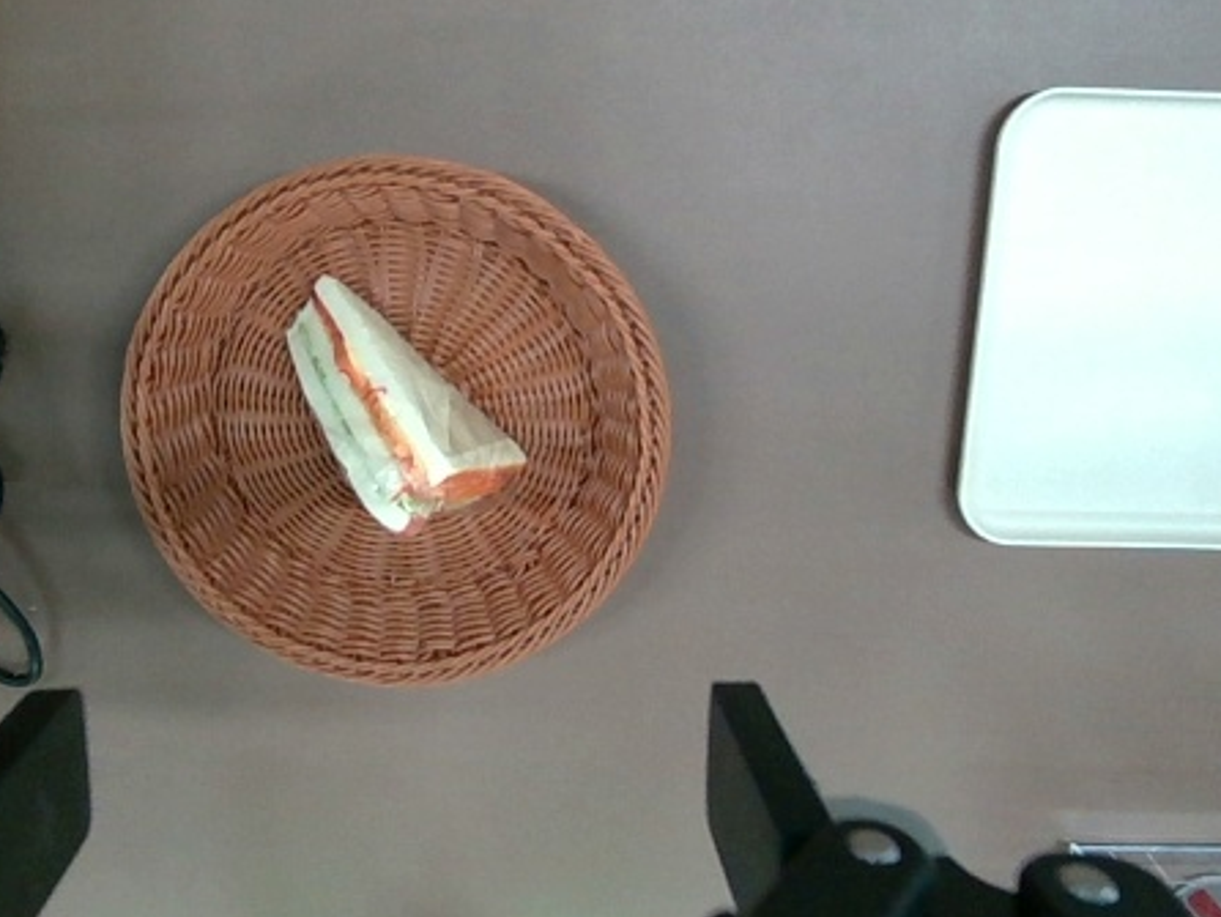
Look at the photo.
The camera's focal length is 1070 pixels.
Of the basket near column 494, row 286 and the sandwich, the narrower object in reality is the sandwich.
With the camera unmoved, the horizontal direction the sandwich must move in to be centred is right.
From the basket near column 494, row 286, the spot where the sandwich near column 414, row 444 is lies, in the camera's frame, 0.03 m to the left, 0.08 m down and 0.09 m back.
